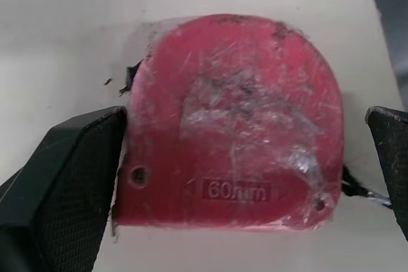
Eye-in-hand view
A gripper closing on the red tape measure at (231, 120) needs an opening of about 0.054 meters.
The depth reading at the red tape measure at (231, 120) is 0.087 meters.
